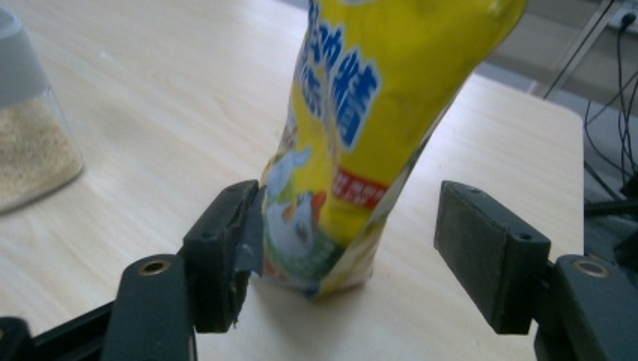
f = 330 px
Of the pouch at column 354, row 136 and point column 407, row 238, the one sitting further away is point column 407, row 238.
distance from the pouch at column 354, row 136 to point column 407, row 238 is roughly 0.169 m
The distance from the camera to point column 214, row 95 is 0.336 m.
The z-distance from the camera to point column 256, row 346 is 0.173 m.
The z-distance from the camera to point column 246, row 151 is 0.282 m.
Judging by eye, point column 191, row 84 is 0.343 m from the camera.
In the real scene, point column 361, row 194 and point column 256, row 346 are separated by 0.120 m, point to point.
